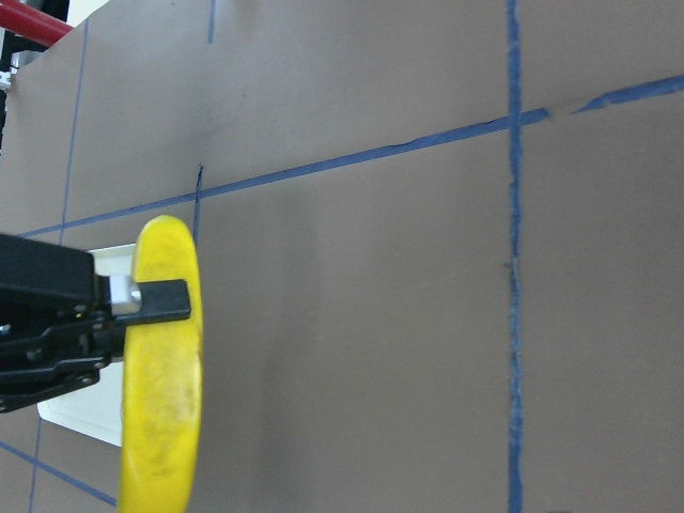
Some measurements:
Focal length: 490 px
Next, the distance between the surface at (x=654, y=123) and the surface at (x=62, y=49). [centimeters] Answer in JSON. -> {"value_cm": 106.4}
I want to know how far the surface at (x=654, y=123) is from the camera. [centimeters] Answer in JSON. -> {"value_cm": 31.4}
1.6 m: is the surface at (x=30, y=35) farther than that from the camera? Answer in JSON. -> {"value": false}
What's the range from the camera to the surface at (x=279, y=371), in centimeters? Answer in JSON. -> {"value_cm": 49.1}
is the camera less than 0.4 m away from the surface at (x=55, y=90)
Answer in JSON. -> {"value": false}
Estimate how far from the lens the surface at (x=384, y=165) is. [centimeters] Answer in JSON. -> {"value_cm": 44.3}
